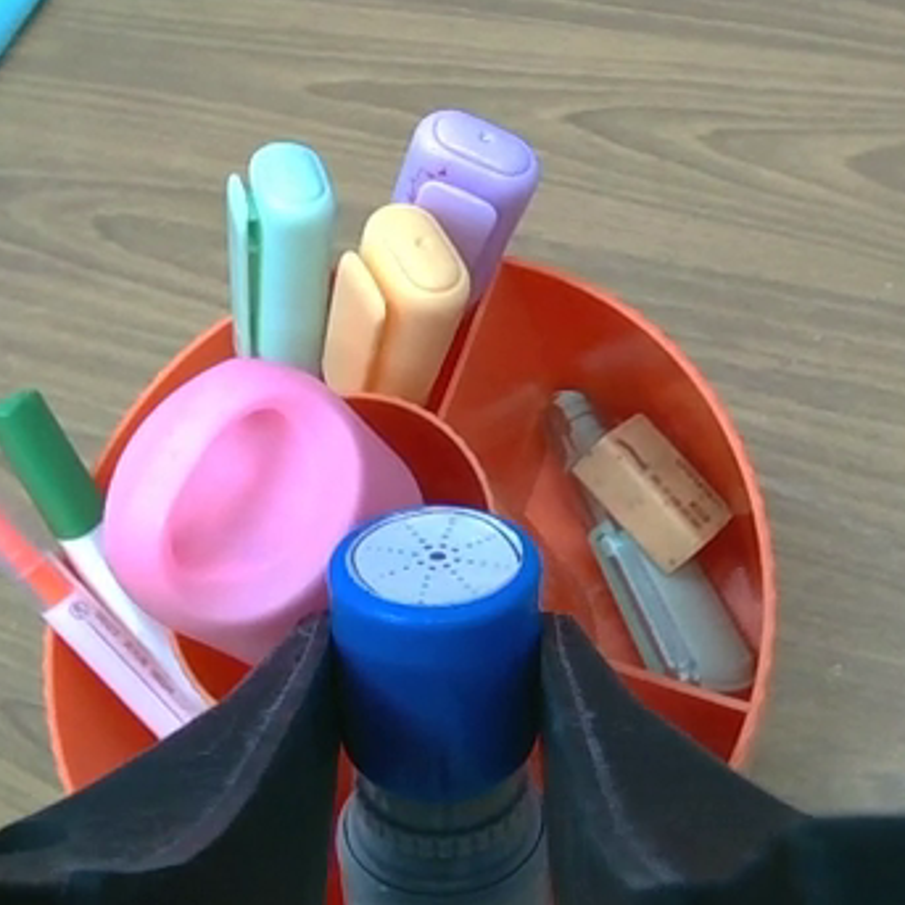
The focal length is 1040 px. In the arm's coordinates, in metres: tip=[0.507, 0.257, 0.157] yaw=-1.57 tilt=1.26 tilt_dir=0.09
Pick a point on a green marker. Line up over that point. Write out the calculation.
Green marker: pixel (56, 478)
Going straight down, the gripper lands at: (439, 641)
Error right in the image ~ -0.089 m
Error up in the image ~ 0.046 m
Image right, in the arm's axes = (cos(yaw), sin(yaw)) = (cos(-1.57), sin(-1.57)) = (0.001, -1.000)
Image up, in the arm's axes = (-sin(yaw), cos(yaw)) = (1.000, 0.001)
Move = error right * image right + error up * image up = -0.089 * (0.001, -1.000) + 0.046 * (1.000, 0.001) = (0.046, 0.089) m
Target = tip + move = (0.507, 0.257) + (0.046, 0.089) = (0.553, 0.346) m
Distance to move = sqrt(0.046**2 + 0.089**2) = 0.100 m
Lined up already (within 0.02 m)? 0.100 >= 0.02, so no
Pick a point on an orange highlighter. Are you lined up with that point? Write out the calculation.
Orange highlighter: pixel (402, 288)
Going straight down, the gripper lands at: (439, 641)
Error right in the image ~ -0.007 m
Error up in the image ~ 0.062 m
Image right, in the arm's axes = (cos(yaw), sin(yaw)) = (cos(-1.57), sin(-1.57)) = (0.001, -1.000)
Image up, in the arm's axes = (-sin(yaw), cos(yaw)) = (1.000, 0.001)
Move = error right * image right + error up * image up = -0.007 * (0.001, -1.000) + 0.062 * (1.000, 0.001) = (0.062, 0.007) m
Target = tip + move = (0.507, 0.257) + (0.062, 0.007) = (0.569, 0.264) m
Distance to move = sqrt(0.062**2 + 0.007**2) = 0.062 m
Lined up (within 0.02 m)? 0.062 >= 0.02, so no
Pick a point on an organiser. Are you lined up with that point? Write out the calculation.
Organiser: pixel (542, 333)
Going straight down, the gripper lands at: (439, 641)
Error right in the image ~ 0.004 m
Error up in the image ~ 0.085 m
Image right, in the arm's axes = (cos(yaw), sin(yaw)) = (cos(-1.57), sin(-1.57)) = (0.001, -1.000)
Image up, in the arm's axes = (-sin(yaw), cos(yaw)) = (1.000, 0.001)
Move = error right * image right + error up * image up = 0.004 * (0.001, -1.000) + 0.085 * (1.000, 0.001) = (0.085, -0.004) m
Target = tip + move = (0.507, 0.257) + (0.085, -0.004) = (0.592, 0.253) m
Distance to move = sqrt(0.085**2 + (-0.004)**2) = 0.085 m
Lined up (within 0.02 m)? 0.085 >= 0.02, so no
